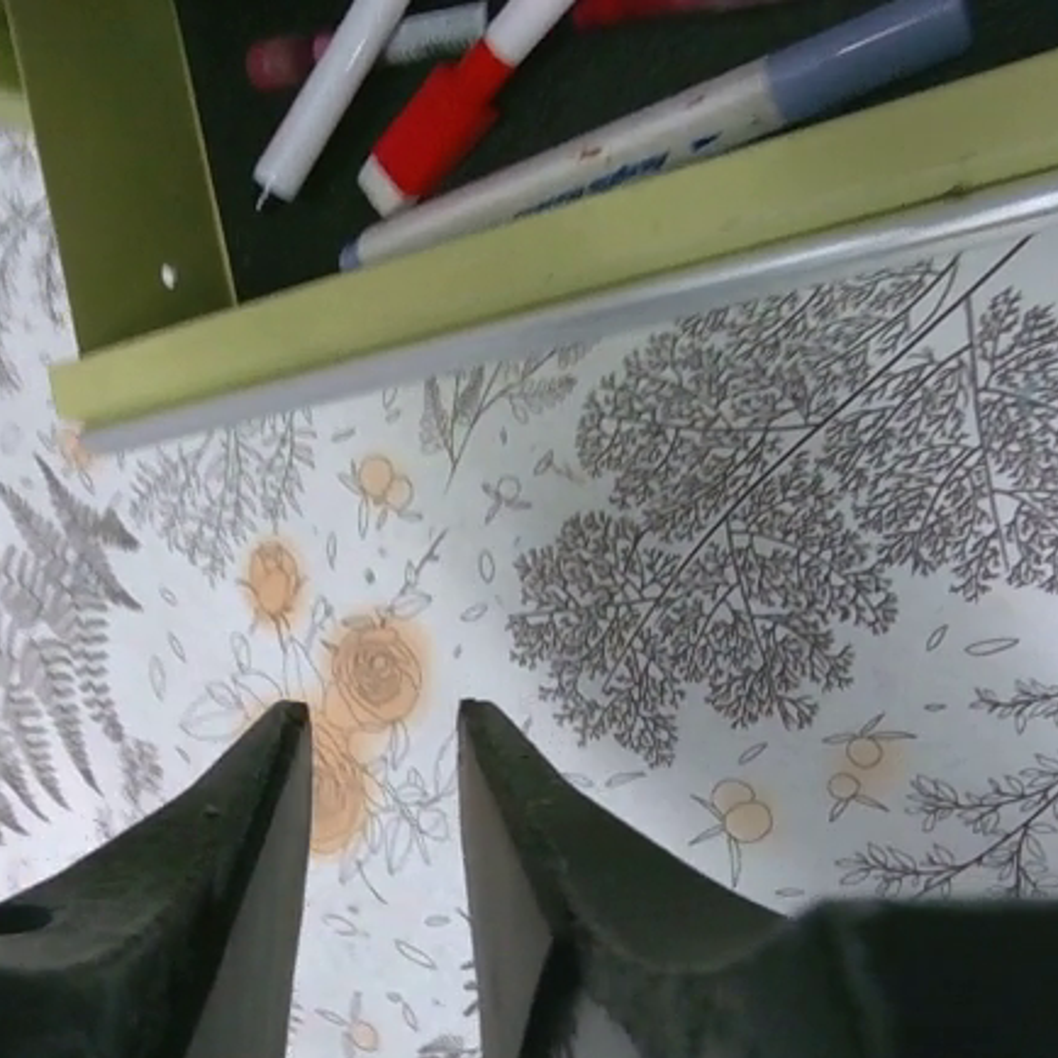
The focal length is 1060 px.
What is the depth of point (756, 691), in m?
0.230
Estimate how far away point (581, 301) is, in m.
0.164
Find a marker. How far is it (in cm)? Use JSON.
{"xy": [832, 74], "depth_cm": 17.7}
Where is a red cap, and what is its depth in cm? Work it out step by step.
Pixel: (444, 120)
Endpoints: (390, 178), (497, 58)
Span in pixels = sqrt((497 - 390)^2 + (178 - 58)^2) = 161 px
Real span ≈ 3.1 cm
Depth = focal length * real span / span in pixels = 1060 * 3.1 / 161 = 20.4 cm
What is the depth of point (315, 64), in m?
0.231
